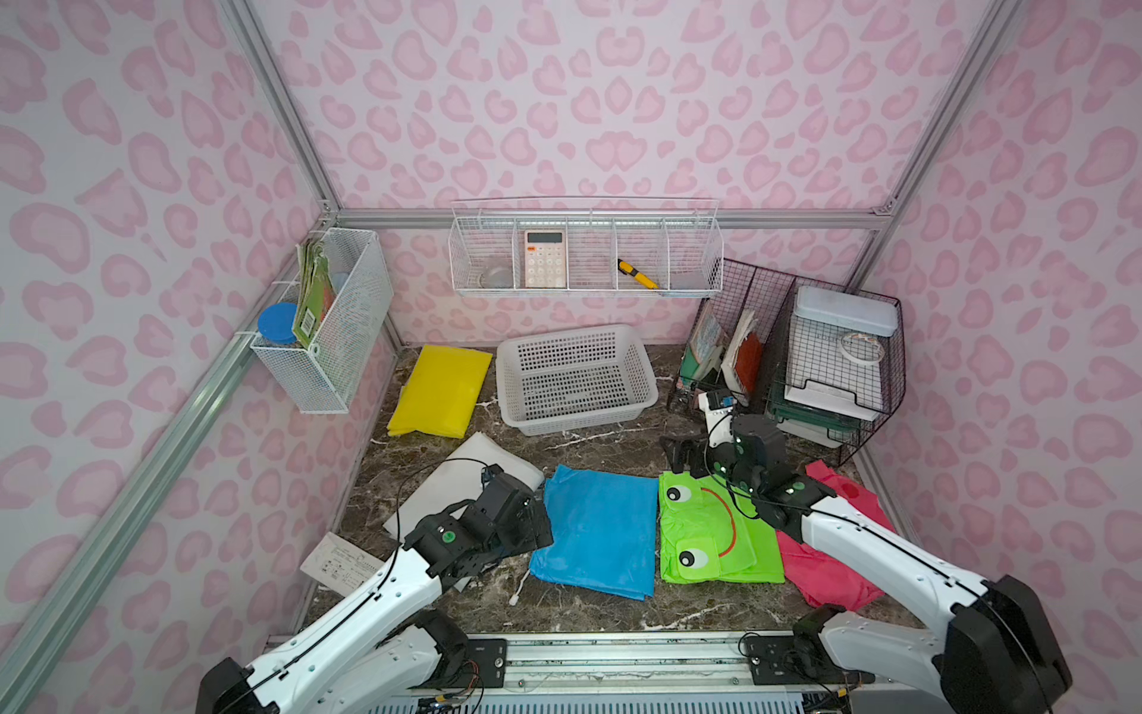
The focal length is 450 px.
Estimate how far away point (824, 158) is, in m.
0.90
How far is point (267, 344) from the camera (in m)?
0.69
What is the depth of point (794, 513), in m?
0.58
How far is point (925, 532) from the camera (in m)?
0.93
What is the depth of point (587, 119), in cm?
85.0
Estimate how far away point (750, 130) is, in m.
0.86
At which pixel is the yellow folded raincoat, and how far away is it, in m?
(441, 396), 1.118 m
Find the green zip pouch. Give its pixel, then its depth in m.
(777, 410), 0.959 m
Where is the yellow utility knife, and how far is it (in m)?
(624, 267), 0.997 m
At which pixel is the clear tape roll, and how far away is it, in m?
(494, 276), 0.940 m
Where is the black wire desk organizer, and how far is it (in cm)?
(818, 368), 89.8 cm
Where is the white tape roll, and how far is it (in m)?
(849, 336), 0.949 m
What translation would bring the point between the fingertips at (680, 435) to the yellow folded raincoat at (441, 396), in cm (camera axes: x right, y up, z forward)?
-54.3, 6.3, 28.2
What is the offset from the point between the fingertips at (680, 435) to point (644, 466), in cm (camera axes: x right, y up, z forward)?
-4.8, -8.9, 15.8
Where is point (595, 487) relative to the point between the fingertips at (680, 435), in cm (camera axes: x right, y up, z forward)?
-15.8, -11.7, 8.9
